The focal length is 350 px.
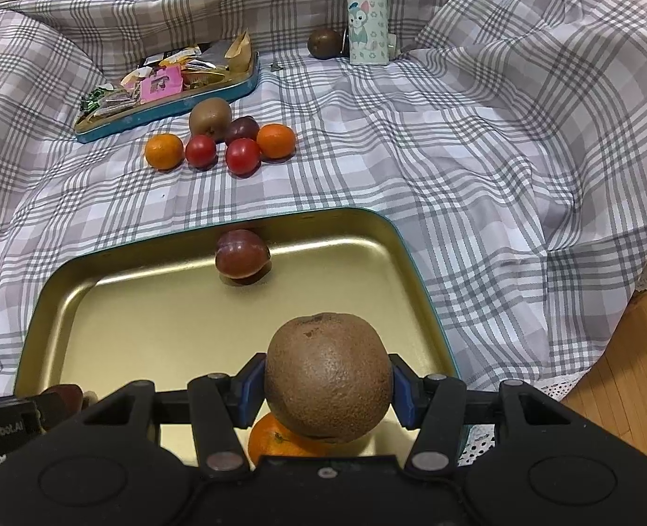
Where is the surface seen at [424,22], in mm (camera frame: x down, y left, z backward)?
(-419, -171, -486)

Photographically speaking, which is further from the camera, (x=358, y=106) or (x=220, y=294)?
(x=358, y=106)

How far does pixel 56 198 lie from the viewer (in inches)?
13.61

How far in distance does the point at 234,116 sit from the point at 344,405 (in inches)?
15.94

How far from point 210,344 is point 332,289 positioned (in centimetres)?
10.0

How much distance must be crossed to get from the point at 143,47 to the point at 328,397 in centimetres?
70.2

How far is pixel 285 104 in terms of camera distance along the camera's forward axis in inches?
16.31

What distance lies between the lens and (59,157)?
0.419 m

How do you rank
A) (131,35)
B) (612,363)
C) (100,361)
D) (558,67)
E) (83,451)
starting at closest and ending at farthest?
(83,451)
(100,361)
(558,67)
(131,35)
(612,363)

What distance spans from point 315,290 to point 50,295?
0.784ft

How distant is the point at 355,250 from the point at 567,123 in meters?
0.277

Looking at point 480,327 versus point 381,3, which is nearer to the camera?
point 480,327

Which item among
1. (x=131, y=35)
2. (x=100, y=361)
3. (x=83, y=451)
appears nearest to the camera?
(x=83, y=451)

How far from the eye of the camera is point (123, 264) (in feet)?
0.904

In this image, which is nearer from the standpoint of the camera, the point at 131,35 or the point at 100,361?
the point at 100,361

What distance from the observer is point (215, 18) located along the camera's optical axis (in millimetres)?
507

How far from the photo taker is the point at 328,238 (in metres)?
0.288

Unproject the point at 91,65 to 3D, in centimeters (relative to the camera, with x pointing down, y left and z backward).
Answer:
(-38.4, 44.7, -48.8)

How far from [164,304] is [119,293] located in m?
0.051

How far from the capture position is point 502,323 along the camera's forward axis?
0.778ft

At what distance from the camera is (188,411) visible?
8.5 centimetres

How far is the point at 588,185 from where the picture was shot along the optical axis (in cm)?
26.0

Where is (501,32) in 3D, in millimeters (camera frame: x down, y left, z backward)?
(-315, -236, -353)
